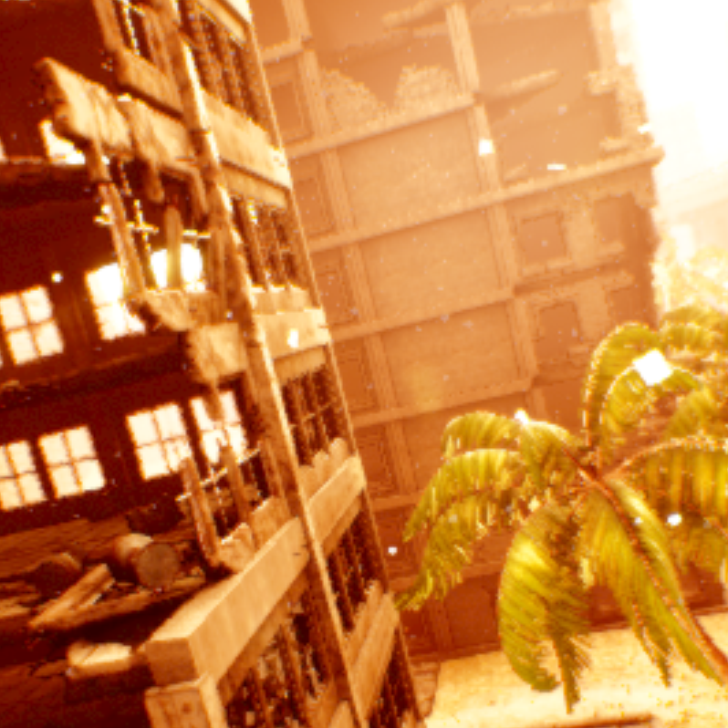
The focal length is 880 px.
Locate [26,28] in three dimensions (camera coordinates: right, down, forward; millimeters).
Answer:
(-5746, -5505, 15921)

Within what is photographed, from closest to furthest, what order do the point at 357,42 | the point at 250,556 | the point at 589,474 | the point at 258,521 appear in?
the point at 250,556 → the point at 258,521 → the point at 589,474 → the point at 357,42

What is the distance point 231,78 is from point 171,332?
7.29 meters

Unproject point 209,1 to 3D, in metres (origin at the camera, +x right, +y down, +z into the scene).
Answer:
(-2.56, -5.79, 15.55)

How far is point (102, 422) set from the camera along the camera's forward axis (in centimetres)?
1844

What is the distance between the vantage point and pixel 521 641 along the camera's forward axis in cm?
1442

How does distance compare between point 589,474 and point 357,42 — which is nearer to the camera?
point 589,474

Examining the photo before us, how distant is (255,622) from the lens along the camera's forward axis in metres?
10.0

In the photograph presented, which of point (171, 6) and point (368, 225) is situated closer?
point (171, 6)

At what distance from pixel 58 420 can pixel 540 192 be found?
59.4 feet

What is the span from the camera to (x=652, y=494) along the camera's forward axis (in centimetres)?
1513

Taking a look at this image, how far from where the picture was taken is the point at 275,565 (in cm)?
1124

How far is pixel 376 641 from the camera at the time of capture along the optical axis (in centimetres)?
1568

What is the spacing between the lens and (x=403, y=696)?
17.8 metres

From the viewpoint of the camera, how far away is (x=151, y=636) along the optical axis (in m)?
8.86

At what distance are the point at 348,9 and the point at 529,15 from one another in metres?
7.72

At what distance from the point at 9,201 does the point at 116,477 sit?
7.51 m

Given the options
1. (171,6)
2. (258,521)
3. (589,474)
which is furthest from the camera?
(589,474)

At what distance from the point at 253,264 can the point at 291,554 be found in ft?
16.5

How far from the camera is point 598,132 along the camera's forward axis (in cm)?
3820

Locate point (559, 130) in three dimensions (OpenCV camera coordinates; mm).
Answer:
(8205, -9434, 38938)

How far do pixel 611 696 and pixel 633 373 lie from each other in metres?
14.1

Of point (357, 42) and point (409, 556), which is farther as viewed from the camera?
point (357, 42)
